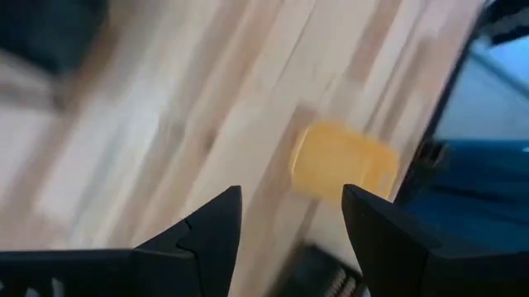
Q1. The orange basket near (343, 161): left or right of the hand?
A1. right

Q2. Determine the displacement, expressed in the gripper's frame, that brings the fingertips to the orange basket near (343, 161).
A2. 4.6 inches to the right; 4.4 inches down; 12.5 inches forward

